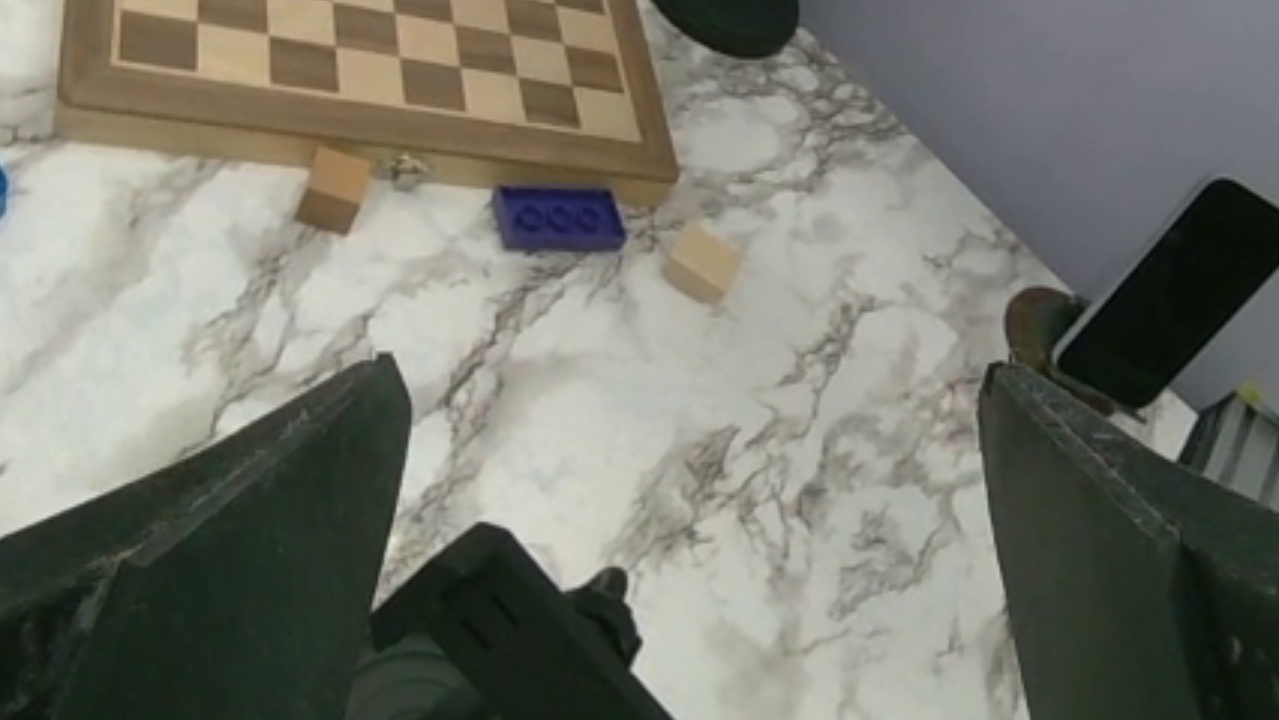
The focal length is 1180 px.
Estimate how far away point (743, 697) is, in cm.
49.3
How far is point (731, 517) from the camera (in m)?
0.54
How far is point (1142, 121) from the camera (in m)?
0.76
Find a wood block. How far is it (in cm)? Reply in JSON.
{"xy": [343, 178], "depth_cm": 51.6}
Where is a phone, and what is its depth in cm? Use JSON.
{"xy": [1223, 247], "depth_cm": 62.8}
